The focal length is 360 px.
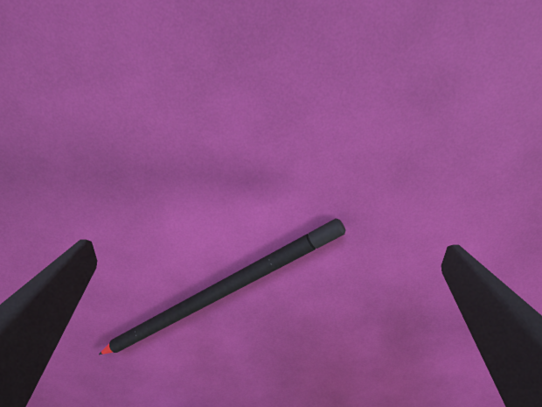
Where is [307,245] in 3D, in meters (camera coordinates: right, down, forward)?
(0.014, 0.016, 0.142)

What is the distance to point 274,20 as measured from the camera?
0.347ft

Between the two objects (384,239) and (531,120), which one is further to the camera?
(384,239)

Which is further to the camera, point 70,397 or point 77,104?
point 70,397

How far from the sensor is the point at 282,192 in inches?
5.40

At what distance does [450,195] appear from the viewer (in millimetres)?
137

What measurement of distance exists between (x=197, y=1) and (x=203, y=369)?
178 millimetres

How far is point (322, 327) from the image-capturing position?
0.588 ft

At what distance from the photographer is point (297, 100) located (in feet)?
0.39

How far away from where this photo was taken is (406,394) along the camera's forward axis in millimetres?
210

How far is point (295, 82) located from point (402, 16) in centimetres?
3.6

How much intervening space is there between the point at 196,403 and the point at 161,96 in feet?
0.60

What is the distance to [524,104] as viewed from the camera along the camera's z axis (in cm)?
11.8

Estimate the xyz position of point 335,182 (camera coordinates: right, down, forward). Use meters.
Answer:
(0.024, -0.008, 0.135)

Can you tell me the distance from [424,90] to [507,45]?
0.083 feet

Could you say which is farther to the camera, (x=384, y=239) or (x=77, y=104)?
(x=384, y=239)

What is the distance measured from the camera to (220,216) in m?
0.14

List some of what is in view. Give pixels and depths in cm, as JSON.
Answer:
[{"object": "pen", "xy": [230, 284], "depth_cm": 15.5}]
